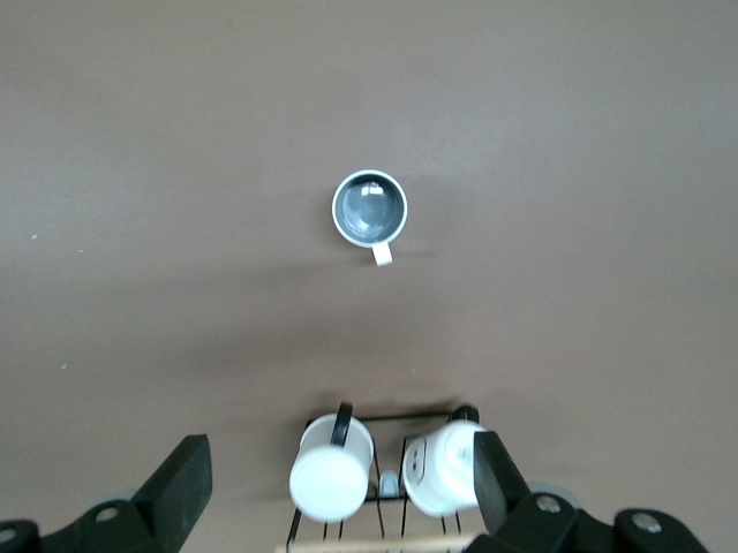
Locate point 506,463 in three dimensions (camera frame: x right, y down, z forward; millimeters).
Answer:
(38, 52, 125)

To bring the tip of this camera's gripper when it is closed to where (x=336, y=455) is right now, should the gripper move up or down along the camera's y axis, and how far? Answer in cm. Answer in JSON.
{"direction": "down", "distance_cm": 13.5}

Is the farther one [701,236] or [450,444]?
[701,236]

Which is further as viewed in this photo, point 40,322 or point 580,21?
point 40,322

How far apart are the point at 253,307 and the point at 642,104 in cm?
56.2

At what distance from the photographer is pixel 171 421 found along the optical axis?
2.102ft

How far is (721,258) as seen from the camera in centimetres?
58.1

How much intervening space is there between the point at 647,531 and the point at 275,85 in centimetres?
57.5

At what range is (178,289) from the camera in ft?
1.983

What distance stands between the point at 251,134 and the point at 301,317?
9.72 inches

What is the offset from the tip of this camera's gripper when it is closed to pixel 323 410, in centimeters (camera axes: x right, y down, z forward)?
(-5.8, 12.9, 47.0)

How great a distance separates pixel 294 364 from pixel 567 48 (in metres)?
0.535

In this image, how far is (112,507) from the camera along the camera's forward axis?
10.5 centimetres

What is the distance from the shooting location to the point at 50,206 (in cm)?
58.6

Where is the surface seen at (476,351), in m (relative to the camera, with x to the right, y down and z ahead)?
(0.144, 0.101, 0.612)

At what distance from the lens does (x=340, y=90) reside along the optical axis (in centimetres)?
55.3

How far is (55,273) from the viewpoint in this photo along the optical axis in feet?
1.979

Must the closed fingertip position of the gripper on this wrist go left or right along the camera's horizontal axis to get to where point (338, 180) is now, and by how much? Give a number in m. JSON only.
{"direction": "left", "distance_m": 0.032}

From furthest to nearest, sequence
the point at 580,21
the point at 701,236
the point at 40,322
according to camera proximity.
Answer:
the point at 40,322, the point at 701,236, the point at 580,21

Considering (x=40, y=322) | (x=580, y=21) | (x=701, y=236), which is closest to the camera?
(x=580, y=21)

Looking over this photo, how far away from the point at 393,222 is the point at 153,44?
0.370 metres

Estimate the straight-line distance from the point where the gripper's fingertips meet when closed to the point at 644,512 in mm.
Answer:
97

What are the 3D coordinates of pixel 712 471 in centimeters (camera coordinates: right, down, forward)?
(49.0, 27.9, 63.7)

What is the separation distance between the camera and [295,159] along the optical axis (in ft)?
1.870

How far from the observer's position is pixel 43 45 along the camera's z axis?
549 mm

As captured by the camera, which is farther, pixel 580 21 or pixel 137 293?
pixel 137 293

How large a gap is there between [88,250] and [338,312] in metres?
0.348
